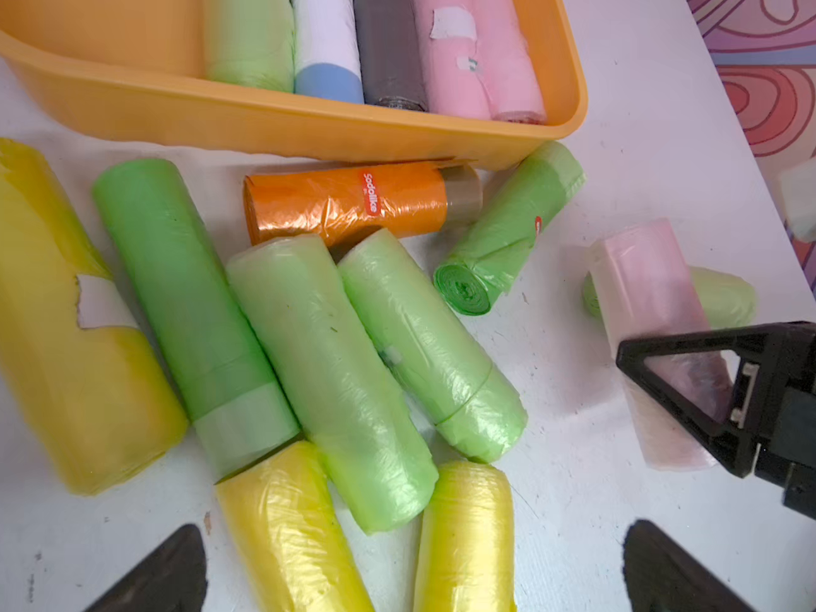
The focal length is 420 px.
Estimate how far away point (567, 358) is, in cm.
32.3
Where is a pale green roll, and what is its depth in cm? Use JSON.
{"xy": [430, 352], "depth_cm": 23.1}
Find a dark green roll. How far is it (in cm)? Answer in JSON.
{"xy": [477, 273], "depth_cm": 25.7}
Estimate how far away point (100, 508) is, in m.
0.193
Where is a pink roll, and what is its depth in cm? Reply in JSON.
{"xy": [455, 94], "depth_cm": 28.7}
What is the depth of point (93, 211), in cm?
22.4
